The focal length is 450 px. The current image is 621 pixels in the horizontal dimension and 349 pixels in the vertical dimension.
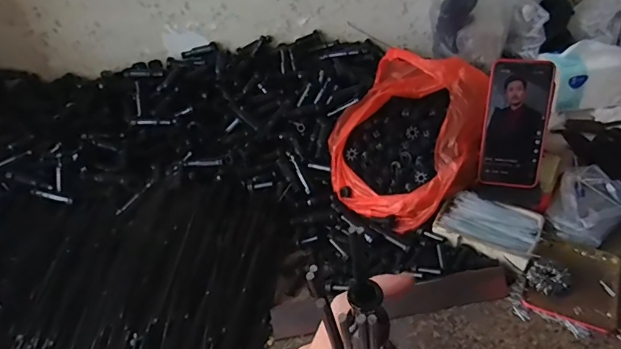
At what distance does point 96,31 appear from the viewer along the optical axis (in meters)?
0.838

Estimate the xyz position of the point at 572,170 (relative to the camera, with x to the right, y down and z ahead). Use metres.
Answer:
(0.385, -0.006, 0.636)

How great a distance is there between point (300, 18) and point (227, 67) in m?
0.165

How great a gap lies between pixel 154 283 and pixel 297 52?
18.91 inches

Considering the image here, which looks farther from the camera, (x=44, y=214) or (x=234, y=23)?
(x=234, y=23)

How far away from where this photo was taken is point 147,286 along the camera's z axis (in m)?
0.570

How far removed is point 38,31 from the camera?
0.826 m

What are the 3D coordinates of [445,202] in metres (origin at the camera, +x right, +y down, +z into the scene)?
(0.194, 0.041, 0.625)

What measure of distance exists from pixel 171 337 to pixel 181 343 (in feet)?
0.051

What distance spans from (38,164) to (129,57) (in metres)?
0.258

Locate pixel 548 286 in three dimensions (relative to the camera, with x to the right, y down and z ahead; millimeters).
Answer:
(286, 134, 515)

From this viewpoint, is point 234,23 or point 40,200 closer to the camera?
point 40,200

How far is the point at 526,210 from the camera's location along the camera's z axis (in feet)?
1.924

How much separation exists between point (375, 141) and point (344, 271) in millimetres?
215

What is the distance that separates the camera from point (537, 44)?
0.777 m

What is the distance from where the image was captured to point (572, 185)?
0.607 metres

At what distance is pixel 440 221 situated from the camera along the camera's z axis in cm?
58.9

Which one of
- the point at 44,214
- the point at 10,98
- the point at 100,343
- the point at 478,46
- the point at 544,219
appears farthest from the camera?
the point at 10,98

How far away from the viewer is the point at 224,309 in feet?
1.740

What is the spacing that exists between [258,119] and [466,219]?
37.6cm

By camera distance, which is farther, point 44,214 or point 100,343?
point 44,214

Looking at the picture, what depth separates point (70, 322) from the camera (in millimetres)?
539

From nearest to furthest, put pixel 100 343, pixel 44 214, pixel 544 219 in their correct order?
pixel 100 343 → pixel 544 219 → pixel 44 214
